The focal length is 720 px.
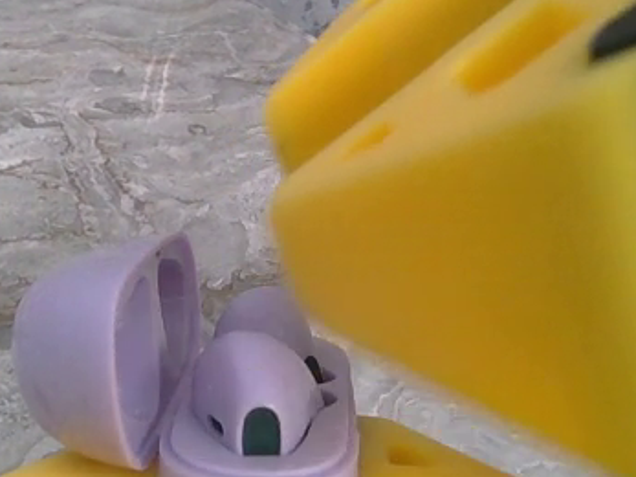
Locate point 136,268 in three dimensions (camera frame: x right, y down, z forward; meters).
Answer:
(-0.018, 0.003, 0.069)

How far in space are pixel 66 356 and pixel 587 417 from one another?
4.2 cm

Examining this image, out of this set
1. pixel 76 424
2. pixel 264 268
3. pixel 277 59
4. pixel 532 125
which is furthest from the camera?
pixel 277 59

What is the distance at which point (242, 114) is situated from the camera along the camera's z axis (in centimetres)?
51.4

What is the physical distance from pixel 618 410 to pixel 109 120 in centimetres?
43.5

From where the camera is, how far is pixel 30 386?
6.5 cm

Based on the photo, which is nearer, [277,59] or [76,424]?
[76,424]

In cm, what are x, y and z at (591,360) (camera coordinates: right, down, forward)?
(1.7, 0.8, 4.8)

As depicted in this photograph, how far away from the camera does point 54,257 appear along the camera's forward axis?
1.119 feet

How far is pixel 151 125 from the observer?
46.0cm

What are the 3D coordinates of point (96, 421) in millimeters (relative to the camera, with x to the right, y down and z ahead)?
(-20, 16, 64)

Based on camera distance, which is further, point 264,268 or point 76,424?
point 264,268

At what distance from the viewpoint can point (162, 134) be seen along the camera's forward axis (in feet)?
1.496

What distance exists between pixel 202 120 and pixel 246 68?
103mm

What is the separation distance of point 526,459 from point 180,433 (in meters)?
0.327

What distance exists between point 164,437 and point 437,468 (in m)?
0.027

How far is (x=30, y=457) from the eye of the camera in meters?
0.262

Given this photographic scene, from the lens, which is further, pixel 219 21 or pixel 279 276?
pixel 219 21

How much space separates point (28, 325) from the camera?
2.51 inches

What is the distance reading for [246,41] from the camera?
612 mm

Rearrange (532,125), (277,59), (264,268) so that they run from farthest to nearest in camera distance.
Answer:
(277,59) > (264,268) > (532,125)

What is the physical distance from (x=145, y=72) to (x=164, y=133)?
7.9cm

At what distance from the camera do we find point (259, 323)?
7.8 cm
